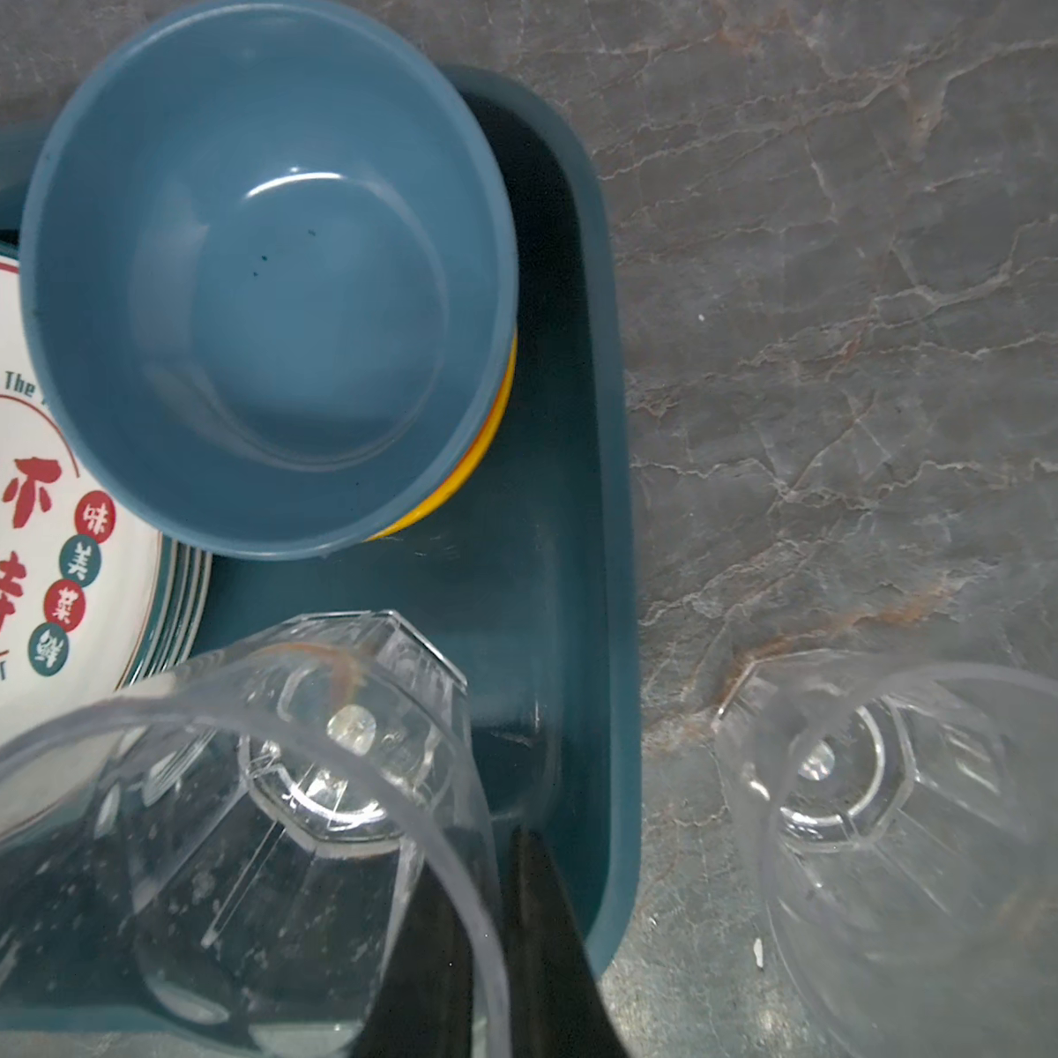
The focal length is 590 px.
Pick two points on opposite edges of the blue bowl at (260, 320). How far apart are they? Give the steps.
True size ≈ 11.7 cm
Edge pixels: (19, 279), (517, 279)
Size in the image = 517 − 19 = 498 px
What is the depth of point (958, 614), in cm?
20.3
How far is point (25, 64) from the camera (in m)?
0.275
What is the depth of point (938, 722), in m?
0.202
